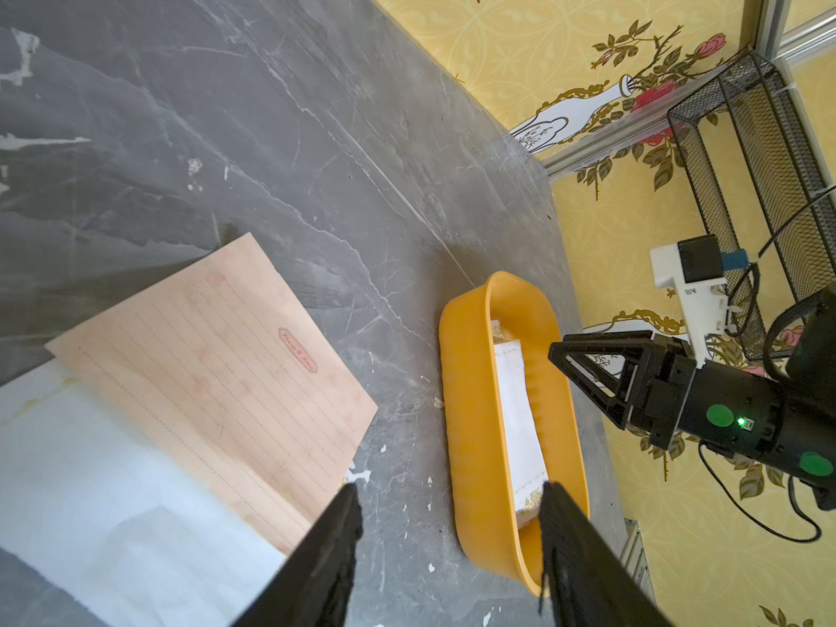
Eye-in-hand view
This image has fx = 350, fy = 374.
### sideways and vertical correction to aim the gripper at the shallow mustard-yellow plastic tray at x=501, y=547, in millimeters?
right 37 millimeters; down 159 millimeters

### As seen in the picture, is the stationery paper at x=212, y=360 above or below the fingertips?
above

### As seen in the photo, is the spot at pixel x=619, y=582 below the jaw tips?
yes

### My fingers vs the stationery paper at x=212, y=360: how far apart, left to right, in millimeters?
left 117 millimeters

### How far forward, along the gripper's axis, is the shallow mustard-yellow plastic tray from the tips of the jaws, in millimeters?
about 80 millimeters

